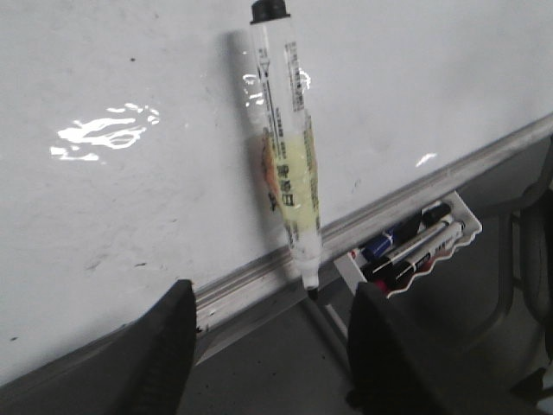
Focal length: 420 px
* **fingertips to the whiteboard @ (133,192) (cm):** 7
